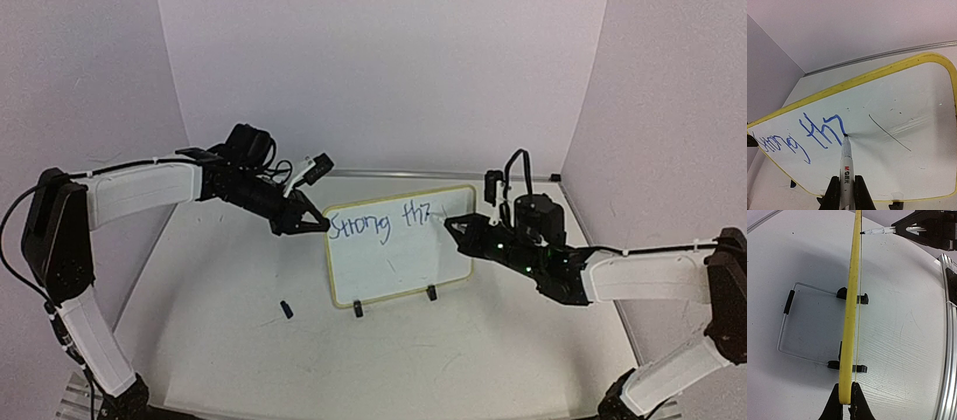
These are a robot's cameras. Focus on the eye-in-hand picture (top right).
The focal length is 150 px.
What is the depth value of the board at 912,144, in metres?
About 0.126 m from the camera.
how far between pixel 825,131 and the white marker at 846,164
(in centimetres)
approx 5.4 cm
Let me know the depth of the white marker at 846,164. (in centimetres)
I'd estimate 10.1 cm.
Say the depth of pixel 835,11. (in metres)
About 0.468 m from the camera.
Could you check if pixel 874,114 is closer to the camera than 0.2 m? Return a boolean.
True
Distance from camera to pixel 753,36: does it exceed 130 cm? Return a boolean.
False
